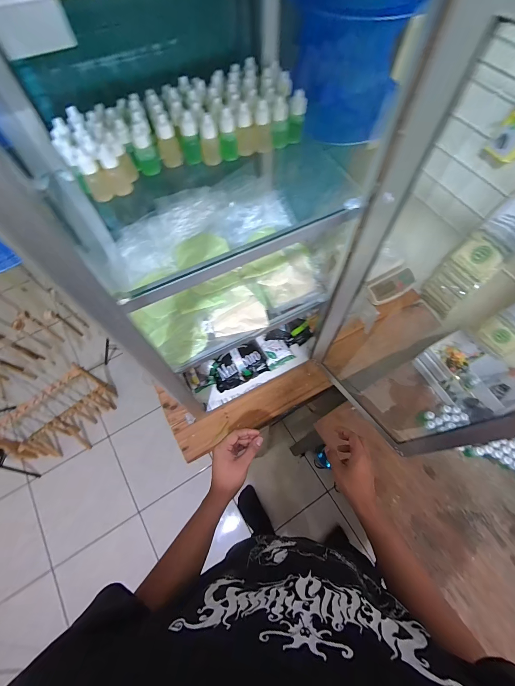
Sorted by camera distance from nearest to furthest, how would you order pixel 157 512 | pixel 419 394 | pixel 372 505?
pixel 372 505 < pixel 419 394 < pixel 157 512

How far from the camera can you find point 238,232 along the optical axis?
54.4 cm

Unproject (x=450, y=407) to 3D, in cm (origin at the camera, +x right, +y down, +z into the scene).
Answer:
(51.1, 17.1, 76.2)

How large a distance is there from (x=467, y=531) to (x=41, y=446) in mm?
1692

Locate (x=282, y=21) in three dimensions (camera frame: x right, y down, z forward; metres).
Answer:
(0.033, -0.416, 0.372)

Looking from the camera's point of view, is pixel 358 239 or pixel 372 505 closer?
pixel 358 239

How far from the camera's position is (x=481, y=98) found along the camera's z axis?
53.5 centimetres

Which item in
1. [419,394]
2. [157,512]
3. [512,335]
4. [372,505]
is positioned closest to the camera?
[372,505]

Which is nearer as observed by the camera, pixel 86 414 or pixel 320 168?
pixel 320 168

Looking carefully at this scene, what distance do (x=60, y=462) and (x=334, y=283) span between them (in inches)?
62.79

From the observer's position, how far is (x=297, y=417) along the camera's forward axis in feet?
4.907

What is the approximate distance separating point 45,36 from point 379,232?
1.362 ft

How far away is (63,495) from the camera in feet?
4.516

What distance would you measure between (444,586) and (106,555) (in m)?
1.318

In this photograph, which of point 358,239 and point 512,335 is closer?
point 358,239

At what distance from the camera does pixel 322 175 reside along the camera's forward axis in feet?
1.638

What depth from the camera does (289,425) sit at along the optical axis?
150.1cm

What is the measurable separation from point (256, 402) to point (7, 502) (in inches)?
56.40

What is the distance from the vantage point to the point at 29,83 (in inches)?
14.83

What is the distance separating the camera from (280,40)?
384 mm

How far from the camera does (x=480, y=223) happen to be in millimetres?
644

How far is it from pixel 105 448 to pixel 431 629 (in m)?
1.474

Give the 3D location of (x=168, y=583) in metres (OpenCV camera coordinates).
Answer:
(-0.131, 0.353, 0.422)
